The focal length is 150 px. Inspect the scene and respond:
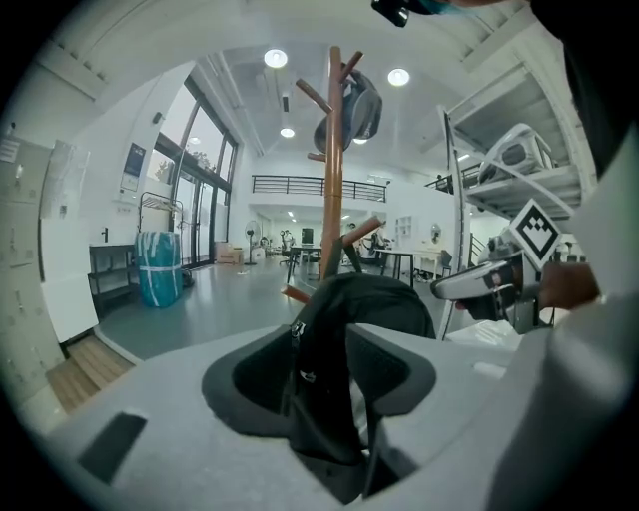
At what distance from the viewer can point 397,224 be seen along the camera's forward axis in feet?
16.967

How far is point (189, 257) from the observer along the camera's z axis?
9.812 ft

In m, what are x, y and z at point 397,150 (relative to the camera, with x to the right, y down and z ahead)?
(3.079, -4.118, 4.896)

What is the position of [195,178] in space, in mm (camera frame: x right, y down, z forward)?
(-3075, -1884, 2878)

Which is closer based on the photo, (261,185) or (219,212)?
(219,212)

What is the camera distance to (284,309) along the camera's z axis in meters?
1.782

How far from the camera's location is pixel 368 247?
16.804 ft

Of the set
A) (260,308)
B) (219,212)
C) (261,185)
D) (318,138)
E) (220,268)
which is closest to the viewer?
(318,138)

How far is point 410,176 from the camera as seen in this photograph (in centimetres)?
557.9

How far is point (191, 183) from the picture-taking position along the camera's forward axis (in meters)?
2.777

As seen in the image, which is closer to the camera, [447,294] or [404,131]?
[447,294]

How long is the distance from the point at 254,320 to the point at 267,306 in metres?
0.360

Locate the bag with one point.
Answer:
(369, 298)

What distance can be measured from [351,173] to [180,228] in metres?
5.939

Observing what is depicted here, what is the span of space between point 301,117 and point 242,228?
14.116ft

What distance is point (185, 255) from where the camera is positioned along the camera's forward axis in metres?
2.845

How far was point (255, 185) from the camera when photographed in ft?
18.356

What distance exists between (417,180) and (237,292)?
7.442 meters
